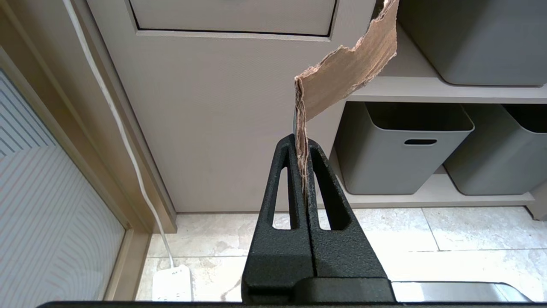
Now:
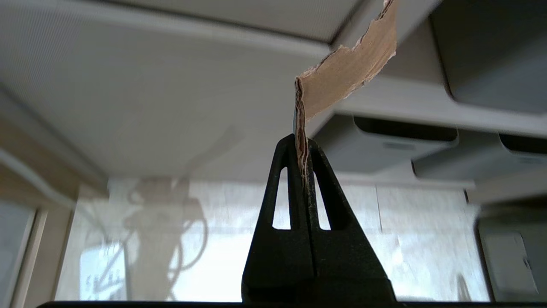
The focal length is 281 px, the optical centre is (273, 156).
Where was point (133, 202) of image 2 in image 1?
[196, 234]
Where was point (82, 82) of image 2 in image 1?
[177, 87]
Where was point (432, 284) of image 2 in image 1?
out of view
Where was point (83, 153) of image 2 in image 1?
[164, 173]
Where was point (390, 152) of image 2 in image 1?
[417, 153]
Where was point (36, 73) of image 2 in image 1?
[153, 83]
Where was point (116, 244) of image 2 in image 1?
[182, 269]
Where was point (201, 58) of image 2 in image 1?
[247, 54]
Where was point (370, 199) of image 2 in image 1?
[418, 220]
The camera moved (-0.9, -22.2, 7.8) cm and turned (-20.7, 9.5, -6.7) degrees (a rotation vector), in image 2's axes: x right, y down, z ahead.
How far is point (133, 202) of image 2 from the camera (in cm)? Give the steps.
In image 1: (196, 234)
Lens distortion: small
With the camera's turn undone = (196, 234) rotated by (20.7, -9.5, 6.7) degrees = (143, 119)
Disparity in y = 119 - 202 = -83 px
Pixels from centre = 119 - 156 = -37 px
Depth = (focal length * move down - pixels from centre * move ahead) / disparity = (281 * (-22.2) - (-37) * 7.8) / (-83) = (-6238.2 - (-288.6)) / (-83) = -5949.6 / (-83) = 71.7 cm
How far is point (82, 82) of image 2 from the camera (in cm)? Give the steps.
In image 1: (177, 87)
Lens distortion: small
With the camera's turn undone = (177, 87) rotated by (20.7, -9.5, 6.7) degrees = (114, -68)
Disparity in y = -68 - 82 = -150 px
Pixels from centre = -68 - 156 = -224 px
Depth = (focal length * move down - pixels from centre * move ahead) / disparity = (281 * (-22.2) - (-224) * 7.8) / (-150) = (-6238.2 - (-1747.2)) / (-150) = -4491 / (-150) = 29.9 cm
